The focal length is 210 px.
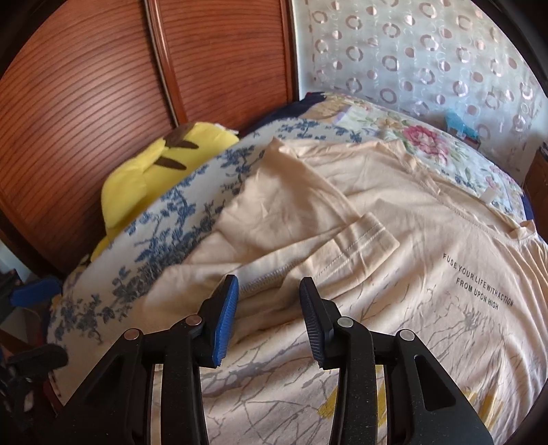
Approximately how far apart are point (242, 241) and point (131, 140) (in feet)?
2.032

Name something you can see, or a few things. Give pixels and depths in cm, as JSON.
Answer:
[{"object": "peach T-shirt", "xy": [394, 240], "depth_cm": 13.4}]

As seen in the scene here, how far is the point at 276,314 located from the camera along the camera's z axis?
0.114m

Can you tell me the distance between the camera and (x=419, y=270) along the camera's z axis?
0.394 feet

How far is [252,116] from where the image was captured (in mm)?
864

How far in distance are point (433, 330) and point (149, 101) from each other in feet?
2.572

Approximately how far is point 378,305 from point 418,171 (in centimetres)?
16.3

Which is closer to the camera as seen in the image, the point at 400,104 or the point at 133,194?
the point at 133,194

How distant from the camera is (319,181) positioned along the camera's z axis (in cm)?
16.8

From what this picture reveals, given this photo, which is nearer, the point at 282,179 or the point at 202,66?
the point at 282,179

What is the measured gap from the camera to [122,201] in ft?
1.038

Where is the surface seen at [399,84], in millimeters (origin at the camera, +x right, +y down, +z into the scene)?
(1067, -1162, 1170)

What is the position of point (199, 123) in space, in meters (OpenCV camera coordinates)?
(-0.172, -0.260, 0.463)

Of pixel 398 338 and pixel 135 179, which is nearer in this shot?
pixel 398 338

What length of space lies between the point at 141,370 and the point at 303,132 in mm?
293

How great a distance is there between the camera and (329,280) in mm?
124

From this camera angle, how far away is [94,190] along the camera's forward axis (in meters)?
0.479

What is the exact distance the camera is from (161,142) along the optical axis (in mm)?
409
